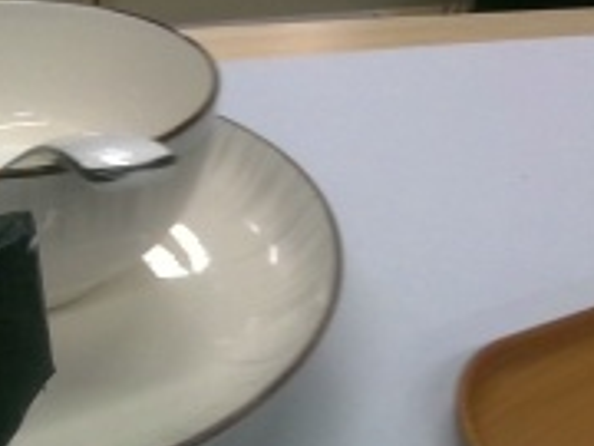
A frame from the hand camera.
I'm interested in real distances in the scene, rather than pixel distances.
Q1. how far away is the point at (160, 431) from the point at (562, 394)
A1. 11.7 cm

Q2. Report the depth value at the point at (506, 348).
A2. 21.4 cm

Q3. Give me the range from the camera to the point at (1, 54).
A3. 22.7 cm

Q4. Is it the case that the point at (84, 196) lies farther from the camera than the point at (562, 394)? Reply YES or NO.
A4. NO

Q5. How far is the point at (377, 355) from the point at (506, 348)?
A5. 3.8 cm

